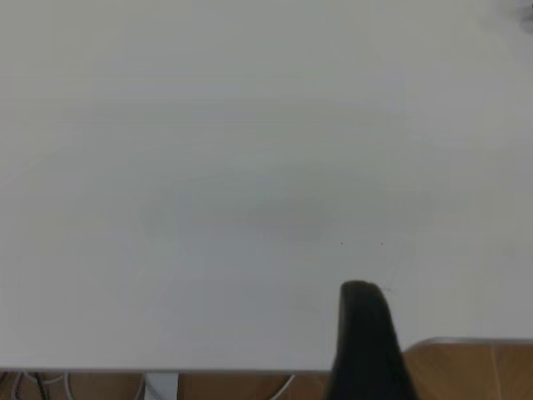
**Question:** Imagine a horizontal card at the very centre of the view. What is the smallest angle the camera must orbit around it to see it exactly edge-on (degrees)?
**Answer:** 65

